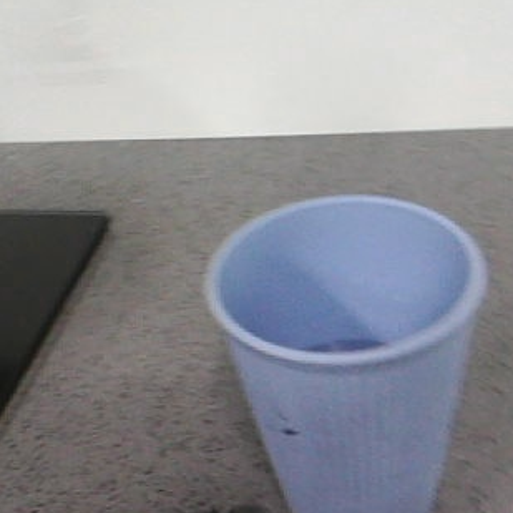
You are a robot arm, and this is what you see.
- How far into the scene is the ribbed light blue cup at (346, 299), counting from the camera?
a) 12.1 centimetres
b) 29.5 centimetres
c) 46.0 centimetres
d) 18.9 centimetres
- b) 29.5 centimetres
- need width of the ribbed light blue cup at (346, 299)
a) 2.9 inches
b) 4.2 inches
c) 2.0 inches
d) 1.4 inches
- a) 2.9 inches
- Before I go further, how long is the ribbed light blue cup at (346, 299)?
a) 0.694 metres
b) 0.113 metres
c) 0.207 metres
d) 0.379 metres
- b) 0.113 metres
